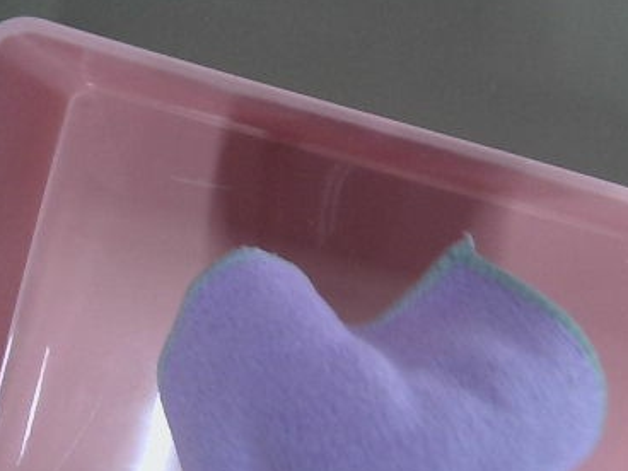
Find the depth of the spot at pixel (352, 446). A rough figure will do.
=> ~186 millimeters
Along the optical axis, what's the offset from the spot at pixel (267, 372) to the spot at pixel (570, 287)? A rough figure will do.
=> ~144 millimeters
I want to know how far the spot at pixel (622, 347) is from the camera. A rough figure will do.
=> ~345 millimeters
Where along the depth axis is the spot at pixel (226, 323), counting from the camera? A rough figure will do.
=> ~205 millimeters
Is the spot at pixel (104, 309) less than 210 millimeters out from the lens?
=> no
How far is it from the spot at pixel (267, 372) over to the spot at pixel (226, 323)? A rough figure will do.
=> ~18 millimeters
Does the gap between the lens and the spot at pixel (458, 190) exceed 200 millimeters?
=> yes
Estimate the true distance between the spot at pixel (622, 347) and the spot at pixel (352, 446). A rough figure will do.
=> ~201 millimeters
